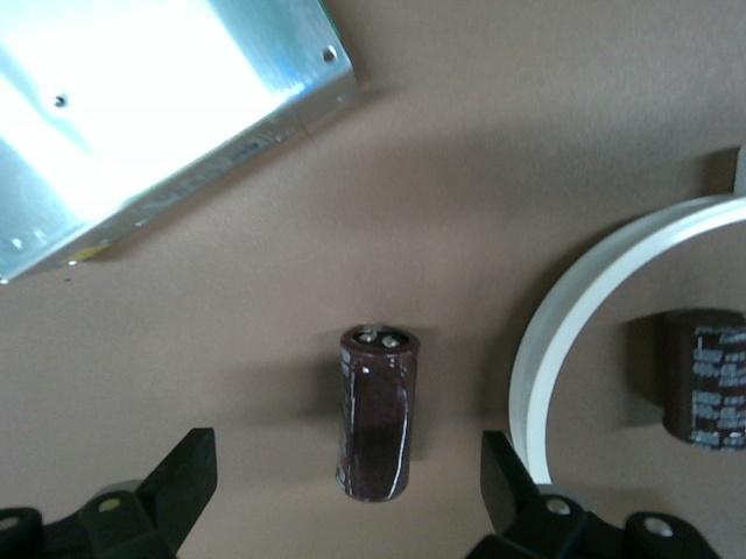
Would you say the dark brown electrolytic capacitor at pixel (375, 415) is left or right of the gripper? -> Right
